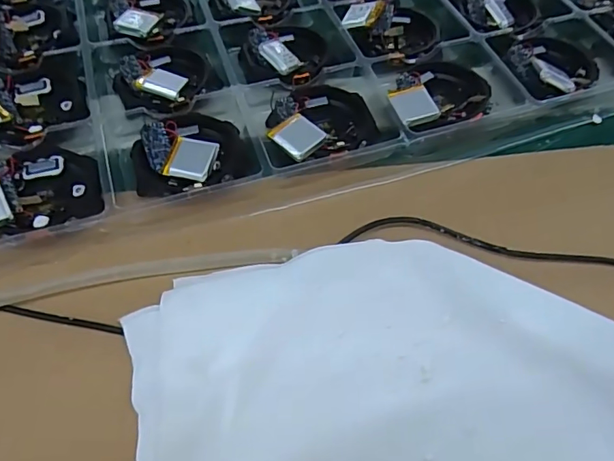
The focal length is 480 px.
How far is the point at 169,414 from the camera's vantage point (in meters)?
0.177

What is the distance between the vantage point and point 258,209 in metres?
0.236

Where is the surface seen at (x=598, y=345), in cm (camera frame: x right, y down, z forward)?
(11.4, 4.5, 18.8)

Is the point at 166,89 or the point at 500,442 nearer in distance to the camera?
the point at 500,442

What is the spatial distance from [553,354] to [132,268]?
0.175 metres

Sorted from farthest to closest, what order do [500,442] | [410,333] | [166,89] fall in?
[166,89] > [410,333] > [500,442]

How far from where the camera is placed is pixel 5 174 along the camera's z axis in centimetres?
22.3

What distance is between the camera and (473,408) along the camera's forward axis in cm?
18.2

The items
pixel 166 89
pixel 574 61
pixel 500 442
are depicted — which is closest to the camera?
pixel 500 442

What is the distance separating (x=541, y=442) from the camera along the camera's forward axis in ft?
0.570

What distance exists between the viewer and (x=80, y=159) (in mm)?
238

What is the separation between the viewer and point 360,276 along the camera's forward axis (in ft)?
0.660

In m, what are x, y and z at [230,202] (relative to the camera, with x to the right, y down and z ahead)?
(-0.037, -0.014, 0.234)

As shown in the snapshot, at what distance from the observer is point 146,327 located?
0.193 m

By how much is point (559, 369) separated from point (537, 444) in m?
0.029

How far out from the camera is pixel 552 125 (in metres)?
0.270

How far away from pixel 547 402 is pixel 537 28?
224 millimetres

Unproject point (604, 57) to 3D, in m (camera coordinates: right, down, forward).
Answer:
(0.177, -0.103, 0.287)

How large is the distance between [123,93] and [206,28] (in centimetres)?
6.2

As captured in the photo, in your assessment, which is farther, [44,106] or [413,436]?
[44,106]

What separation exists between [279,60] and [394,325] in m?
0.156

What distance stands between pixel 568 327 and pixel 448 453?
6.9cm

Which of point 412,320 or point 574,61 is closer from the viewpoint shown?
point 412,320
